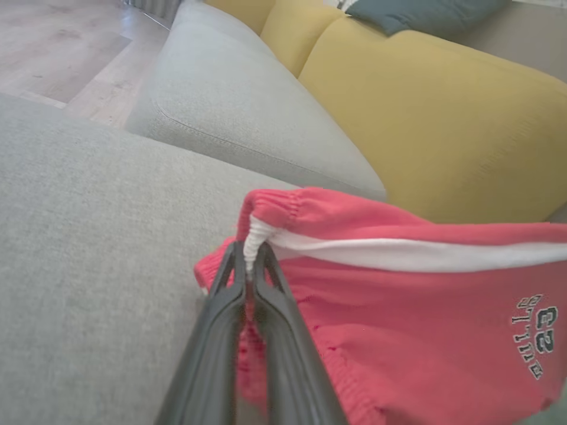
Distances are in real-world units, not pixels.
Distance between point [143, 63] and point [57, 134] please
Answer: 167 centimeters
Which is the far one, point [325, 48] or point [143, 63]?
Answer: point [143, 63]
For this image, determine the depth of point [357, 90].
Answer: 99 centimeters
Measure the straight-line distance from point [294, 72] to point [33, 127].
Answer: 146 centimeters
